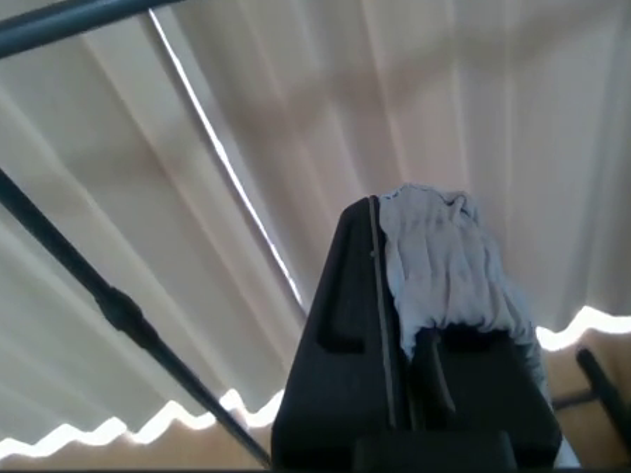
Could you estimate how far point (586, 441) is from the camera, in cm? 97.0
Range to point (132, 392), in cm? 127.2
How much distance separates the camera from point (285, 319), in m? 1.028
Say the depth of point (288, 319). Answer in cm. 102.8
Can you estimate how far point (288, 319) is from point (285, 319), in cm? 0.6
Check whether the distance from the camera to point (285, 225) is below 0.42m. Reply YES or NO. NO.
